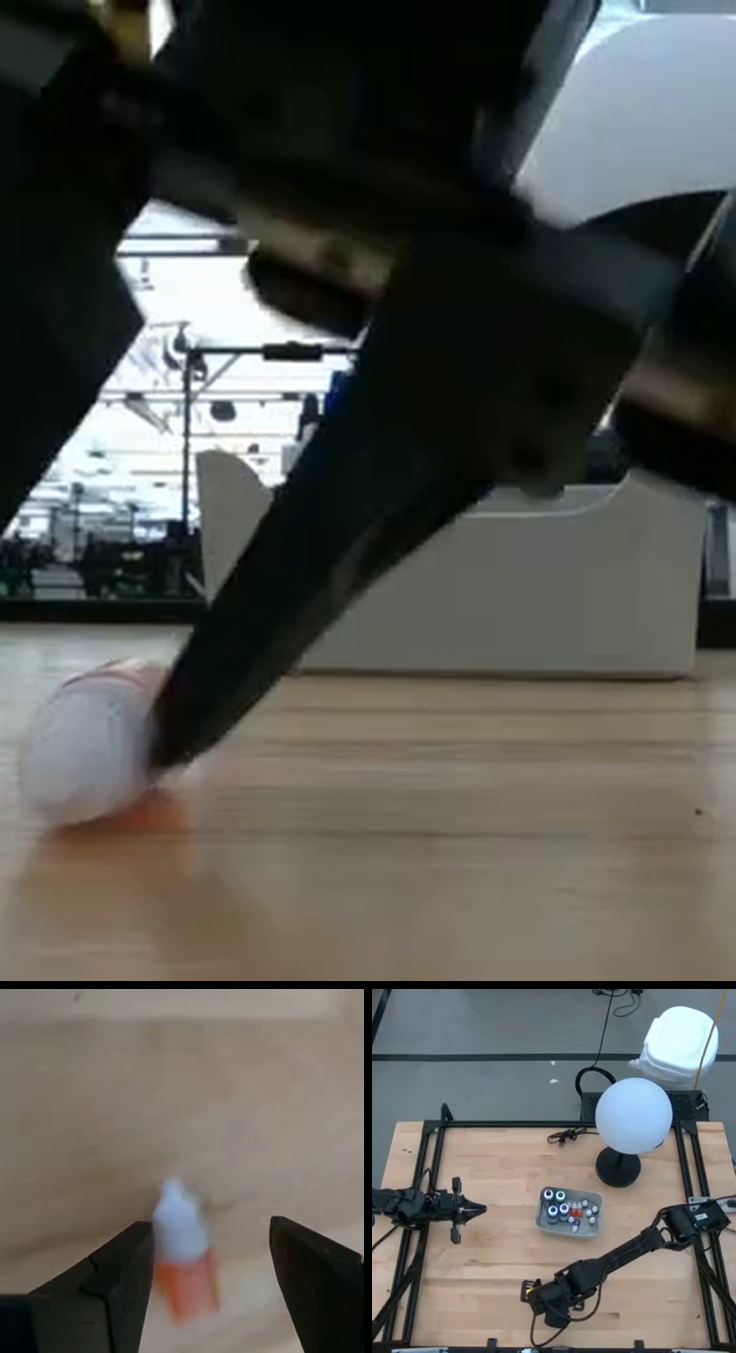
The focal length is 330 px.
tool-frame up/down offset to the fallen bottle located at 182,1254 (mm; use signs: + is down) = 12
measured depth of the fallen bottle located at 182,1254 (mm) = 116
the fallen bottle located at 182,1254 lateral displacement (mm; positive means right) = -10
